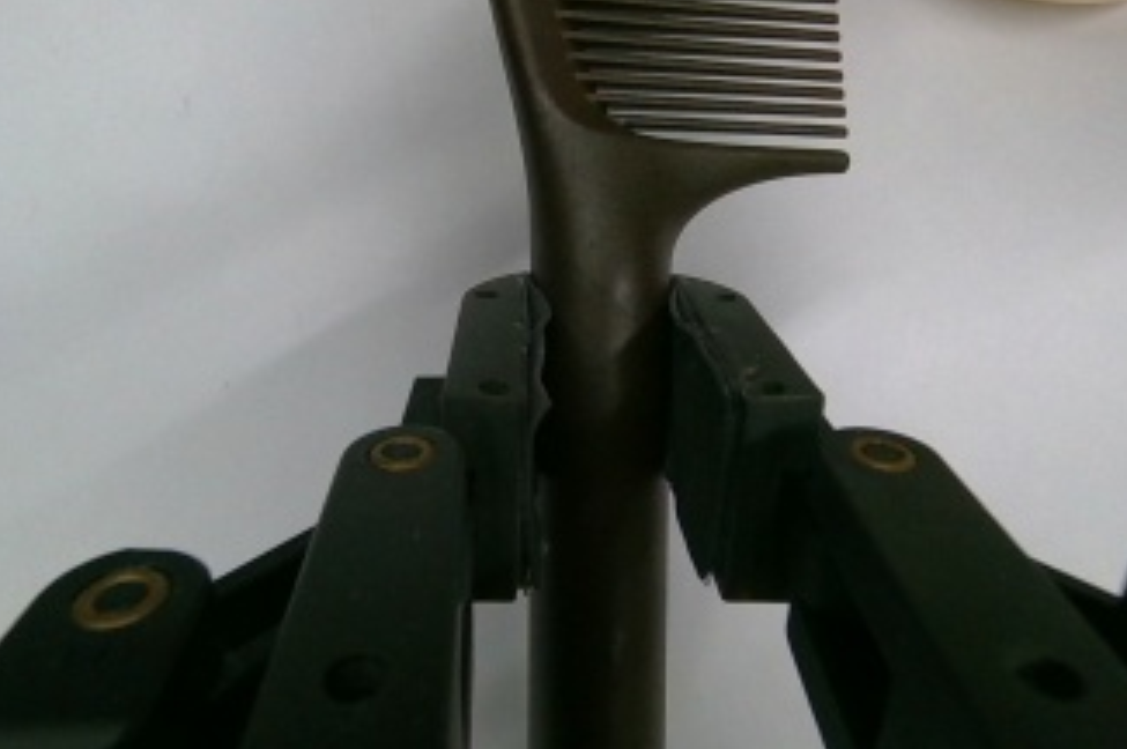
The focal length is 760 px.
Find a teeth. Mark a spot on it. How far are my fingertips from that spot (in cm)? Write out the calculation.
Where the fingertips would meet: at (615, 353), depth ≈ 11.2 cm
Teeth: at (698, 19), depth ≈ 10.2 cm
Forward = object depth - fingertip depth = 10.2 - 11.2 = -1.0 cm
Right of the fingertips ≈ 1.0 cm
Down from the fingertips ≈ -4.5 cm
Distance = sqrt(forward^2 + right^2 + down^2) = sqrt((-1.0)^2 + 1.0^2 + (-4.5)^2) = 4.7 cm
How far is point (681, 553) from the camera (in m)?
0.13
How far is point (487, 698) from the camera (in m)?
0.13
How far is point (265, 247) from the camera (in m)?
0.14
